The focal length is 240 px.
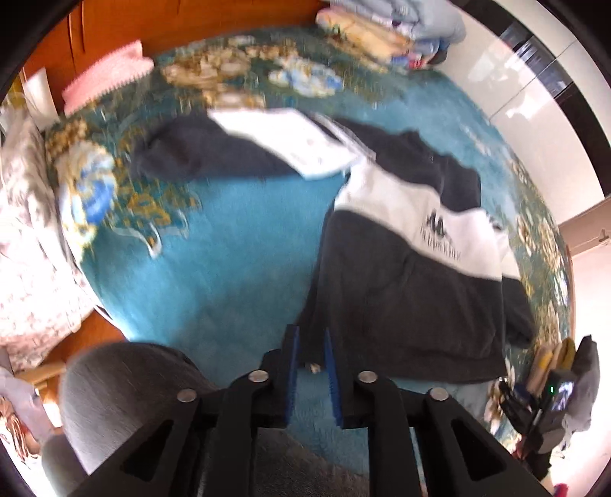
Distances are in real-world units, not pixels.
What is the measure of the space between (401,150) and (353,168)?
126 mm

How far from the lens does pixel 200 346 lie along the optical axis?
218mm

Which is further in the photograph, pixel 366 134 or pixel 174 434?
pixel 366 134

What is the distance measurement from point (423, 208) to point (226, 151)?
32.0 centimetres

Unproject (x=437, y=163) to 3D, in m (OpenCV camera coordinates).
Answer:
(0.251, -0.205, 0.378)

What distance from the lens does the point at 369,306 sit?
10.45 inches

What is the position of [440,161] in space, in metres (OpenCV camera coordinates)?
(0.267, -0.217, 0.387)

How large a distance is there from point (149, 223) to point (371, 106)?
0.517 meters

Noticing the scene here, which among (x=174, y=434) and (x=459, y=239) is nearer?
(x=174, y=434)

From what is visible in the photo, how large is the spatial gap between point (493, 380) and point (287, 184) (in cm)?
48.1

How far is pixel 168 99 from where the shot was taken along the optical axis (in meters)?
0.288

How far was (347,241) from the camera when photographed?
0.906 ft

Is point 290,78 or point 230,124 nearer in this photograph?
point 230,124

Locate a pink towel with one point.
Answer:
(110, 76)

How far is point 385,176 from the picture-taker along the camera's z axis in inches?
13.27

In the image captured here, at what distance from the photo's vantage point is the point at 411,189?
35.5 cm

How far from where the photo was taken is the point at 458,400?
0.282 m

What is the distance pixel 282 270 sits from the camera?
267 millimetres

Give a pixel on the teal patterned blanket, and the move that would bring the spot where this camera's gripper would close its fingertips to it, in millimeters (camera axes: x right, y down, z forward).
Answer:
(214, 236), offset (-108, -72, 122)
